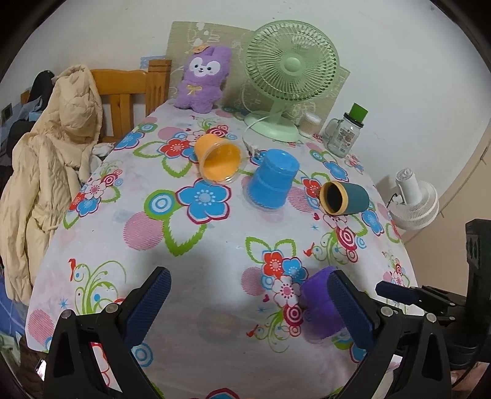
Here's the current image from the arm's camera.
Where is the purple plush toy located with respect to the camera? Answer as x, y, z in m, with axes x right, y down, z forward.

(-0.117, -0.397, 0.404)

Tell me the x, y and z of the green fan as seen from the camera, in m, with x right, y down, z forward.

(0.093, -0.317, 0.289)

